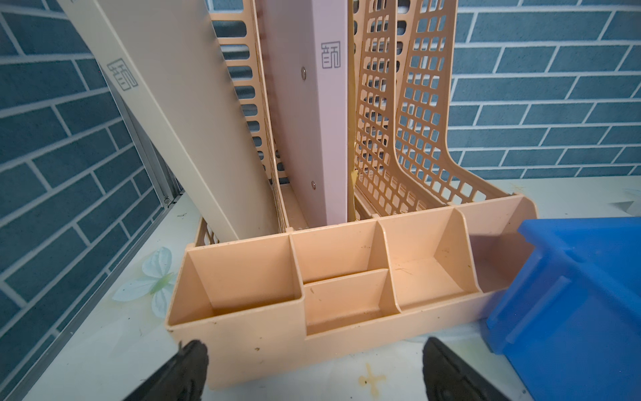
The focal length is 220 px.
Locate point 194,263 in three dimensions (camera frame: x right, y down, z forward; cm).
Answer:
(-9.4, 3.6, 17.8)

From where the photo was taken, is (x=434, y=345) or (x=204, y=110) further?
(x=204, y=110)

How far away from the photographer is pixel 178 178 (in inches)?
5.99

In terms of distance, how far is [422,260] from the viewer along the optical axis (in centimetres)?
24.5

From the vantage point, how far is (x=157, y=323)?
0.786 ft

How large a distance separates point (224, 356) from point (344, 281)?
10.2cm

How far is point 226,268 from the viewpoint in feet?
0.62

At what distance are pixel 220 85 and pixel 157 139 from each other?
16.3cm

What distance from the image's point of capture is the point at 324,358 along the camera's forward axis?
193 millimetres

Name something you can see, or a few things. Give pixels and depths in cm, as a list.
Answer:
- peach desk organizer [346, 312]: 21.6 cm

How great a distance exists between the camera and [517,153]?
18.28 inches

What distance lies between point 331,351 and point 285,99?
0.770 ft

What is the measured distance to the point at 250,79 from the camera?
0.34 meters

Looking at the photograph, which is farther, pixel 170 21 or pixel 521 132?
pixel 521 132

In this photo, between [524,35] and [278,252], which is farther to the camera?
[524,35]

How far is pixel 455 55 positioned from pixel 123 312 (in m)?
0.58

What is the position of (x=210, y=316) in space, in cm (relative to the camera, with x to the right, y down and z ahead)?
(-9.3, 8.6, 20.4)

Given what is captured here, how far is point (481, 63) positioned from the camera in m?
0.38
